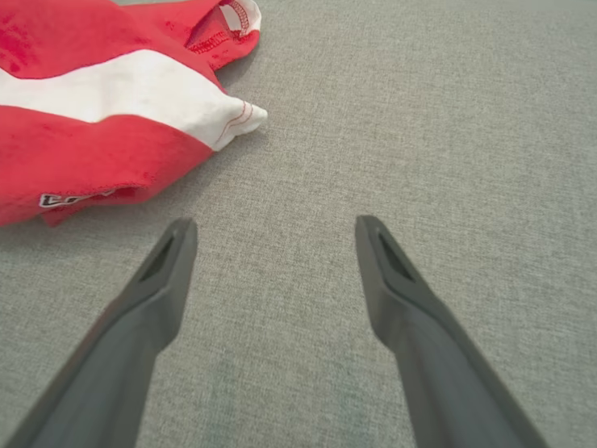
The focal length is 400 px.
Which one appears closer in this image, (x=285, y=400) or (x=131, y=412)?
(x=131, y=412)

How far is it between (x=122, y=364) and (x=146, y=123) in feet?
0.423

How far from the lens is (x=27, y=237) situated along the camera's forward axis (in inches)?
7.72

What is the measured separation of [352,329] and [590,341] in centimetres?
9.8

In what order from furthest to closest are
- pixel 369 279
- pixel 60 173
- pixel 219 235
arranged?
1. pixel 219 235
2. pixel 60 173
3. pixel 369 279

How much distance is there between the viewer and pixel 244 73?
26.2cm

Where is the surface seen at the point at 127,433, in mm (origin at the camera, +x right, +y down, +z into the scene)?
(-29, 35, 66)

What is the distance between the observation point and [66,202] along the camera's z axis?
0.542 ft

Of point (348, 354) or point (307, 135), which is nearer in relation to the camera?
point (348, 354)

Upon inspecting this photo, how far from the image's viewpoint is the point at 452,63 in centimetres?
27.3

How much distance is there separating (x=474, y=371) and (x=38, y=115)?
19.8cm

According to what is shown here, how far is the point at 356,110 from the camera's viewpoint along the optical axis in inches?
9.57

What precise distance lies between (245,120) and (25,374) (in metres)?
0.157

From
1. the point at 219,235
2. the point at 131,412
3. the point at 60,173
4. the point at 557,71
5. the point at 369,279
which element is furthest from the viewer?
the point at 557,71

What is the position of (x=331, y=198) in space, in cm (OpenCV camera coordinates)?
(1.7, -1.3, 20.8)

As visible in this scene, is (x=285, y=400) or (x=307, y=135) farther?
(x=307, y=135)

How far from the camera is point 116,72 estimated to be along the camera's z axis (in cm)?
18.0

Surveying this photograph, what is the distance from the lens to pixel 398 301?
84 mm

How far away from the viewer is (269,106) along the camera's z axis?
24.4 centimetres

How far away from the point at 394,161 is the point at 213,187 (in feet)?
0.326

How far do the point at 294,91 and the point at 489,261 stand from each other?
14.8 cm

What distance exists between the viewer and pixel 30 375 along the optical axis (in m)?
0.168

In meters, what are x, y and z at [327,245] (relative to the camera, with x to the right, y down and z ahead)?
(0.014, 0.010, 0.194)
